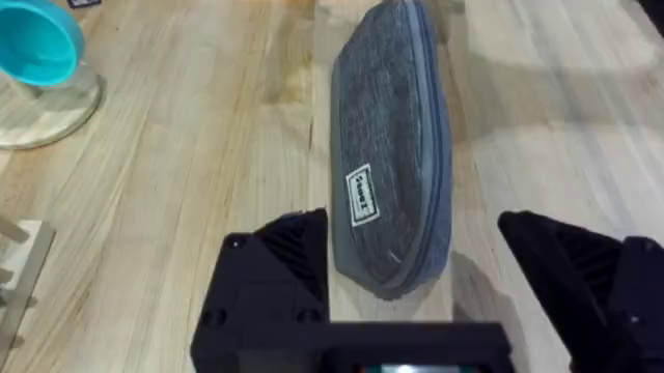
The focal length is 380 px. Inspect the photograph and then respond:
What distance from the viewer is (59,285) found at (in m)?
0.242

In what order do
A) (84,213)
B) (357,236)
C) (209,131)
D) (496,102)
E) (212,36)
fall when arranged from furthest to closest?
(212,36), (496,102), (209,131), (84,213), (357,236)

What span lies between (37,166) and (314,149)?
8.30 inches

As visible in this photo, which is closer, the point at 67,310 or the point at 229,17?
the point at 67,310

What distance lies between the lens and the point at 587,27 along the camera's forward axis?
16.24 inches

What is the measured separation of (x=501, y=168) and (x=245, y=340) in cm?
27.4

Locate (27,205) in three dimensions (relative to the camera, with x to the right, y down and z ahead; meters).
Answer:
(-0.215, 0.011, 0.269)

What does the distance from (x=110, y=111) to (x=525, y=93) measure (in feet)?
1.216

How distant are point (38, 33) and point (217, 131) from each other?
0.451ft

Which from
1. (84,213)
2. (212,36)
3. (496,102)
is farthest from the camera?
(212,36)

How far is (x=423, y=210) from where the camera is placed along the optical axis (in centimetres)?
18.3

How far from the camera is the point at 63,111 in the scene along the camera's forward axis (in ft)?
0.996

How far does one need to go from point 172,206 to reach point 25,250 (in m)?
0.089

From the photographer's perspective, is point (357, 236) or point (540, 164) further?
point (540, 164)

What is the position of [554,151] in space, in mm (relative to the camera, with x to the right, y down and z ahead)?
(192, -33, 321)

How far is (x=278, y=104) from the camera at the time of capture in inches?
13.04

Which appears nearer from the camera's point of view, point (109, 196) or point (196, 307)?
point (196, 307)

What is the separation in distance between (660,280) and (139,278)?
0.263 meters

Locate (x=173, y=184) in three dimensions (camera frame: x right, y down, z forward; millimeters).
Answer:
(-117, -4, 284)

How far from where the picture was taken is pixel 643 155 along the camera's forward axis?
323mm

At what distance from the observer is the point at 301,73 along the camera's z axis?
35.2 cm

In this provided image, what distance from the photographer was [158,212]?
272mm

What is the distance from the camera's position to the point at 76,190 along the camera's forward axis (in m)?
0.278
